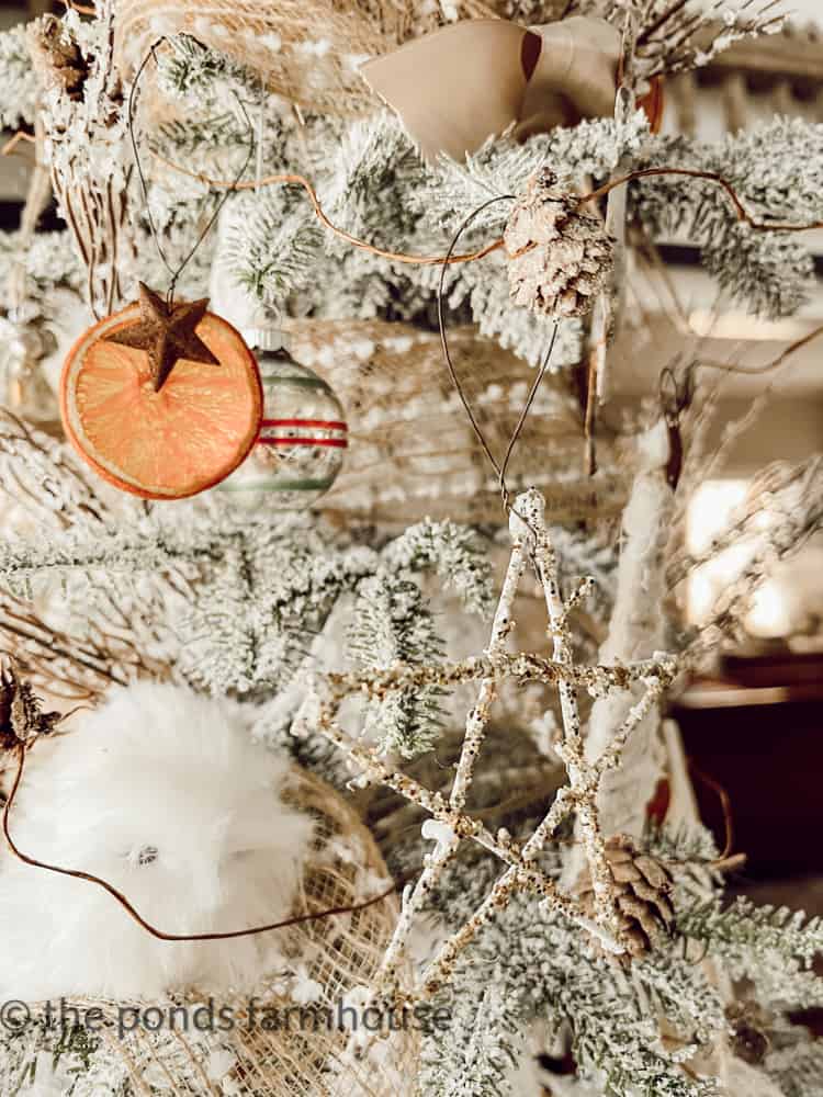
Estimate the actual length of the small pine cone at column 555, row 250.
around 48 mm
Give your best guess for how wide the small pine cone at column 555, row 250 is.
around 34 mm
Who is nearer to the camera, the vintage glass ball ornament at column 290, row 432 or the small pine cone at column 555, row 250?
the small pine cone
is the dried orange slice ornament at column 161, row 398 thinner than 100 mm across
yes
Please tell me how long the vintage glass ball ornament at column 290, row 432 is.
around 70 mm
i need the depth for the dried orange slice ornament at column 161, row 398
around 488 mm
